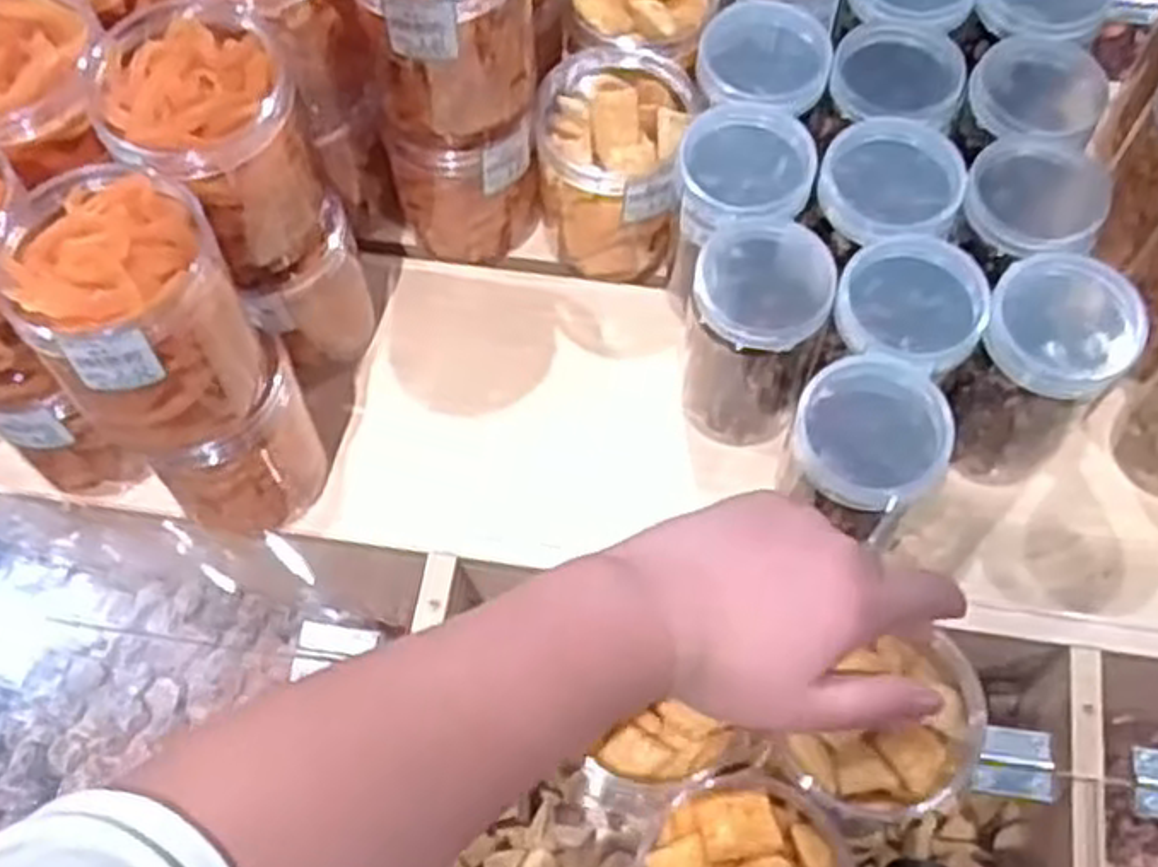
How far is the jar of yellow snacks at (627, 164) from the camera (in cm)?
65.5
